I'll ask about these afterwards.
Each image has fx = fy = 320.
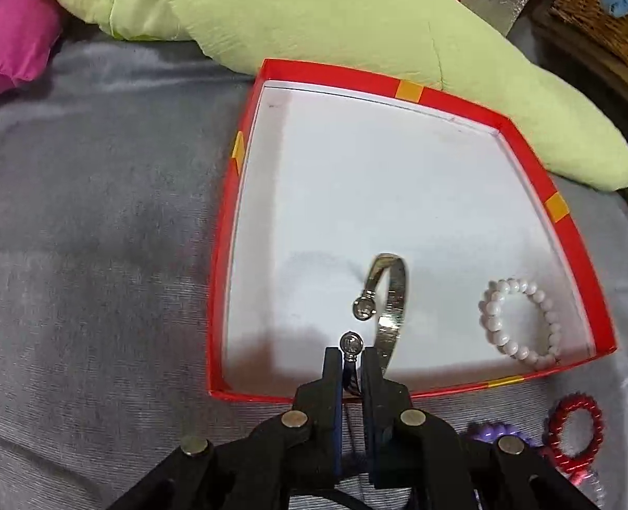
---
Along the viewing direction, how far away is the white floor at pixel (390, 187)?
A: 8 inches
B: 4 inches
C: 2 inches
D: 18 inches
A
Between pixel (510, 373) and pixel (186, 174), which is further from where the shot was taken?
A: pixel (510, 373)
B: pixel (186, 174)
B
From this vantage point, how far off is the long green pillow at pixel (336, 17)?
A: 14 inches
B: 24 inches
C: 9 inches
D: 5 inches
C
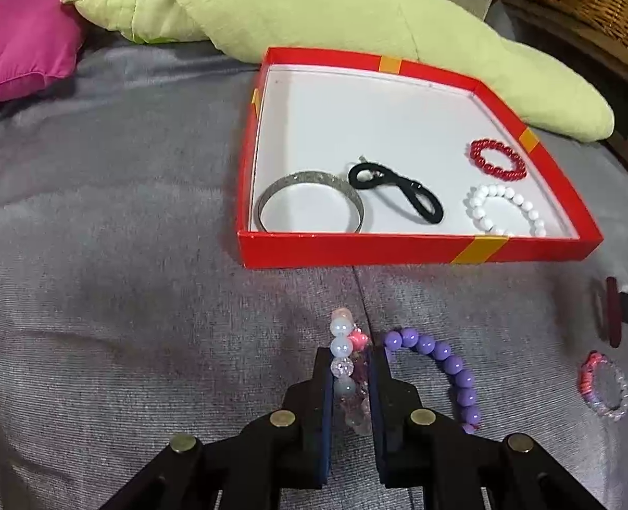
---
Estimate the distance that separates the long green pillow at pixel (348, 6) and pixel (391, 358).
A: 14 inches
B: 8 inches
A
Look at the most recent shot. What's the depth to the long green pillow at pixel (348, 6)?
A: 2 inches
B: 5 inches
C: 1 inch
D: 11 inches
D
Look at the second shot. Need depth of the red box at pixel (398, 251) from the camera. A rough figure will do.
6 inches
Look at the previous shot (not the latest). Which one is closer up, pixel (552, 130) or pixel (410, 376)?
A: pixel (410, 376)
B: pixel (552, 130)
A
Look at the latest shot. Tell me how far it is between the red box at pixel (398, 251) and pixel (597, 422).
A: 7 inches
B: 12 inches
A
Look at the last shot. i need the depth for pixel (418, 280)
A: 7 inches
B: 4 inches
A
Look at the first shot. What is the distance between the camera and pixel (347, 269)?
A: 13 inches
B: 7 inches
B
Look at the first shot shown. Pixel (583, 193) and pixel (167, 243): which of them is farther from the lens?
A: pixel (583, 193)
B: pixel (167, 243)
A
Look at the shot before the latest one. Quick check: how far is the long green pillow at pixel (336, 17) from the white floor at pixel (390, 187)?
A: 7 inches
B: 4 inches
A
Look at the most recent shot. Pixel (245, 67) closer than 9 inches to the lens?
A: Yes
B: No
B
